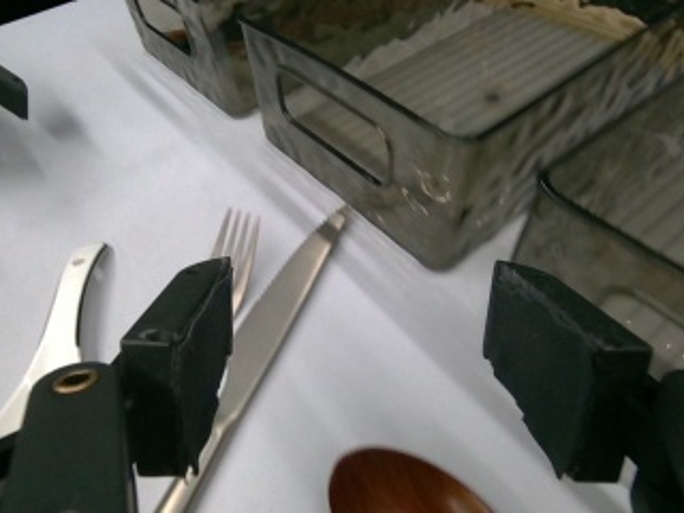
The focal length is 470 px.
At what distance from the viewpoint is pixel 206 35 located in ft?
0.868

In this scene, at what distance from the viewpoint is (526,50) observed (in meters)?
0.335

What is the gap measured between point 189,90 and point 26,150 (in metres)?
0.118

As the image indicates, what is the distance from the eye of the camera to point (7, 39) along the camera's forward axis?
1.344 feet

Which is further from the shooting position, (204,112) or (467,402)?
(204,112)

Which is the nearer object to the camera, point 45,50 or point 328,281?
point 328,281

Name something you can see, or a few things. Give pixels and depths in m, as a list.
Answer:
- knife (270, 321): 0.200 m

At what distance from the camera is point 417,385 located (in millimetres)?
184

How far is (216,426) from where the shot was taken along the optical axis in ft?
0.566

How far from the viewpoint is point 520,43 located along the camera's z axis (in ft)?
1.121

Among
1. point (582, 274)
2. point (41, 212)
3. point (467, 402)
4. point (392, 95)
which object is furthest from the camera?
point (392, 95)

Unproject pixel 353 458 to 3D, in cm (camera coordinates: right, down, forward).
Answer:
(0.4, 6.6, 15.1)

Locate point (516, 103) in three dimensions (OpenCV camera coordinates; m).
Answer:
(0.108, -0.095, 0.296)

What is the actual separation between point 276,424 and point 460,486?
69mm

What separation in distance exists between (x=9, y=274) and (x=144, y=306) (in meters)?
0.084

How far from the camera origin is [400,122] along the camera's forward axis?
0.574ft

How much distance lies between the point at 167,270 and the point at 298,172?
0.303ft

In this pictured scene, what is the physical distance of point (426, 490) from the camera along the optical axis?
0.489 ft
